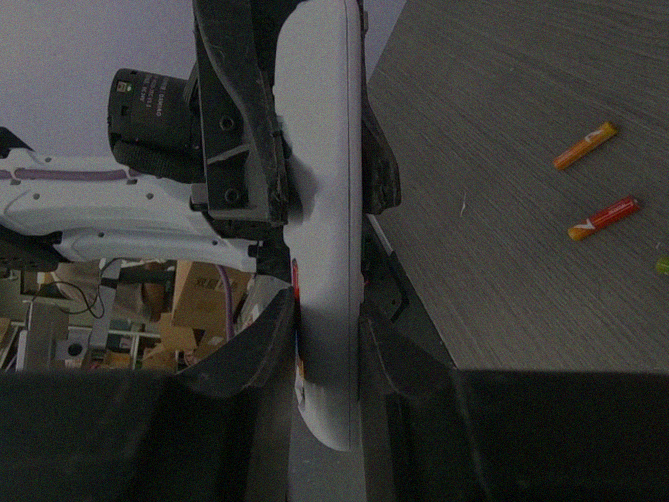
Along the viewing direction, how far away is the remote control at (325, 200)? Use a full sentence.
Relative to the camera, the remote control at (325, 200) sits at a depth of 11.0 centimeters.

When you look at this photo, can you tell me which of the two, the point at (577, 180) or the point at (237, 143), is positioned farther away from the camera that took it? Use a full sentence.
As for the point at (577, 180) and the point at (237, 143), the farther away is the point at (577, 180).

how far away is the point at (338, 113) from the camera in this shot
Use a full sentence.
The camera is separated from the point at (338, 113) by 10.3 centimeters.

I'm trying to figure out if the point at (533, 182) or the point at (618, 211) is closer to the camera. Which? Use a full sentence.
For the point at (533, 182) versus the point at (618, 211), closer to the camera is the point at (618, 211).

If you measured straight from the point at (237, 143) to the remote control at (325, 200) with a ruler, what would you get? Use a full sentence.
From the point at (237, 143) to the remote control at (325, 200) it is 7.8 centimeters.

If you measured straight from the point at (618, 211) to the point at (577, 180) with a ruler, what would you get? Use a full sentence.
The point at (577, 180) lies at a distance from the point at (618, 211) of about 4.4 centimeters.

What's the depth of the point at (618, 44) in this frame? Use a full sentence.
The distance from the camera to the point at (618, 44) is 27.5 centimeters.

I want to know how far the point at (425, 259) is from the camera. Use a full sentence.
The point at (425, 259) appears at a camera distance of 41.7 centimeters.

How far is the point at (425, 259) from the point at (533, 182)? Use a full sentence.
The actual distance between the point at (425, 259) and the point at (533, 182) is close to 13.3 centimeters.

